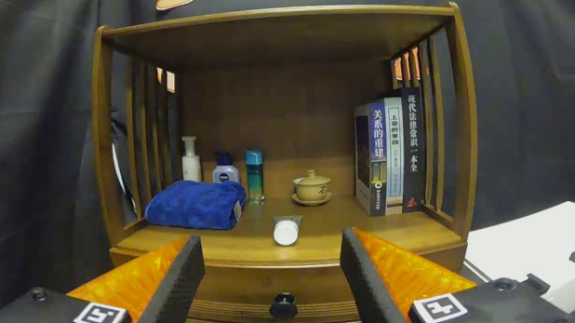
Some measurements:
The point at column 244, row 3 has a depth from the camera of nine hundred twenty-seven millimetres.
Between the dark round knob at column 283, row 304 and the wooden cabinet at column 281, row 160, the one that comes first in depth is the dark round knob.
From where the picture was taken, the lidded tea bowl at column 311, row 186 is about seven hundred seven millimetres away.
As for the folded blue towel at column 194, row 204 and the point at column 468, row 104, the farther away is the folded blue towel at column 194, row 204.
Looking through the camera, the small white bottle at column 285, row 230 is about five hundred six millimetres away.
As the crow flies, the small white bottle at column 285, row 230 to the lidded tea bowl at column 311, row 186 is two hundred twenty millimetres.
The wooden cabinet at column 281, row 160 lies at a distance from the folded blue towel at column 194, row 204 of about two hundred ninety-seven millimetres.
The straight-line distance between the point at column 133, row 124 and the dark round knob at column 283, row 304 is four hundred seventy-four millimetres.
